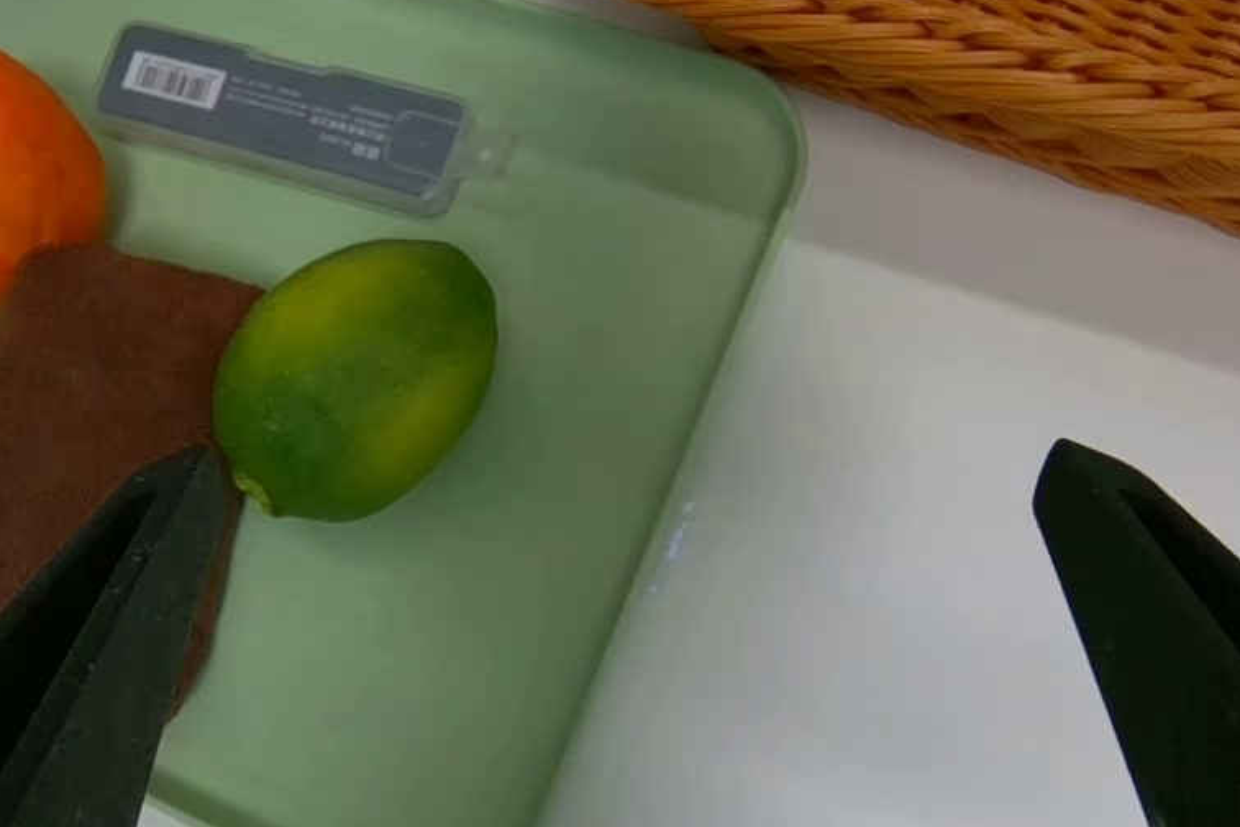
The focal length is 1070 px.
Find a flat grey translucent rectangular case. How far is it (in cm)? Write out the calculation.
Position in the image: (294, 120)
Opposite edges: (285, 178), (312, 65)
Span in the image = sqrt((312 - 285)^2 + (178 - 65)^2) = 116 px
Actual span: about 3.7 cm
Depth = focal length * actual span / span in the image = 1070 * 3.7 / 116 = 34.1 cm
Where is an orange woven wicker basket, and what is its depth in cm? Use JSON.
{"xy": [1117, 73], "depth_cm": 22.5}
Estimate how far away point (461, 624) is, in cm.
31.3
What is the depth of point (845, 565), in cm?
30.1
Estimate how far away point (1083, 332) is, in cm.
30.4
